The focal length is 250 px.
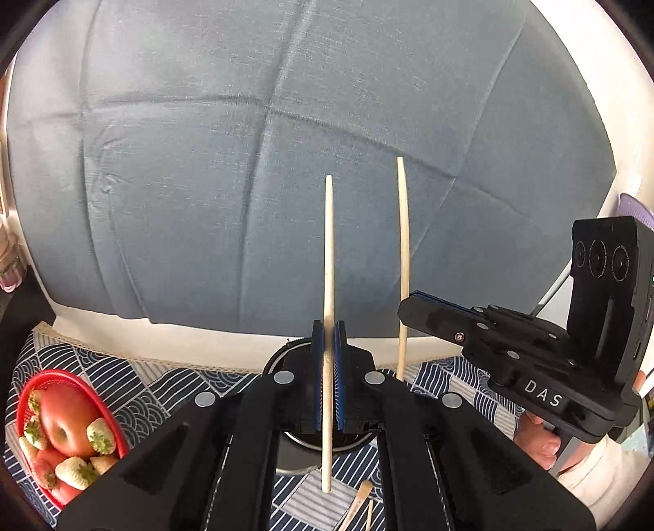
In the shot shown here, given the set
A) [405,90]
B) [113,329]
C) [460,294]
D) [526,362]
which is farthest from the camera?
[460,294]

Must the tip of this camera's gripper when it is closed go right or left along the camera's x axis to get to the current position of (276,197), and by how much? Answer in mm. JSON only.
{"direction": "left", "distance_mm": 45}

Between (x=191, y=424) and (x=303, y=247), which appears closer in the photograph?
(x=191, y=424)

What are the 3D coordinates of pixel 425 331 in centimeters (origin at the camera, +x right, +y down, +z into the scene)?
(5.6, 3.7, 13.0)

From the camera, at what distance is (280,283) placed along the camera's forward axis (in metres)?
0.300

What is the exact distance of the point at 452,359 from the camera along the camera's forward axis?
46.4 centimetres

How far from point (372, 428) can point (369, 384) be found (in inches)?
0.60

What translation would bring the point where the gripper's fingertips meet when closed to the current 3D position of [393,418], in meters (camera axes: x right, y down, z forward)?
(0.019, 0.008, -0.071)

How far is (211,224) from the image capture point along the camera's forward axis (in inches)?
8.97

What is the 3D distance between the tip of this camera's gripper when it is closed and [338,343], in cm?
3.2

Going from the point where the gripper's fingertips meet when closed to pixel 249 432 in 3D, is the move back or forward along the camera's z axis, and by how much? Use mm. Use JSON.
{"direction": "back", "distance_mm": 77}

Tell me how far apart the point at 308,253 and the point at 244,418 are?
22.4 centimetres

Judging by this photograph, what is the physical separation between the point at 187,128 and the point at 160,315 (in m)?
0.263

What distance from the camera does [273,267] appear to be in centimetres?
28.1

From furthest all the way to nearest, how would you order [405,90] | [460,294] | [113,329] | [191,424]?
1. [460,294]
2. [113,329]
3. [405,90]
4. [191,424]

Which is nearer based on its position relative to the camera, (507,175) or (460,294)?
(507,175)

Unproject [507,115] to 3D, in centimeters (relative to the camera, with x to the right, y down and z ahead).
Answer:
(21.3, -17.5, 19.6)

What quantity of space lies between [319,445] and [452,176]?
28.4 centimetres

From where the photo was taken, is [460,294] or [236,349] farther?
[460,294]

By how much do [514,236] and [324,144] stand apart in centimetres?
34.0

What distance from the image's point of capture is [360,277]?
1.036 feet

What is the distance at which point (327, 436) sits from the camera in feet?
0.375

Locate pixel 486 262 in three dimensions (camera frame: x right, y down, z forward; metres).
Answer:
(0.263, -0.006, 0.352)

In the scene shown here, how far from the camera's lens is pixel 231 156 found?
190mm

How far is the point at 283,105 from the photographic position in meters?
0.171

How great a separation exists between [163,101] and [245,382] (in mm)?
340

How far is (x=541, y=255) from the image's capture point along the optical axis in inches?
15.29
